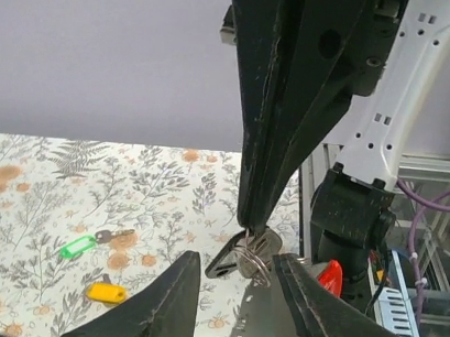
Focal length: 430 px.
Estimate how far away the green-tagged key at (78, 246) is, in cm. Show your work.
True span ≈ 4.6 cm
Endpoints: (62, 255), (94, 238)
Apparent span = √((94 − 62)² + (255 − 238)²) = 36 px
Distance from the camera = focal length × true span / apparent span = 430 × 4.6 / 36 = 54.9 cm
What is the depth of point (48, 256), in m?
0.555
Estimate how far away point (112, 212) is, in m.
0.629
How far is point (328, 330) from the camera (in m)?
0.080
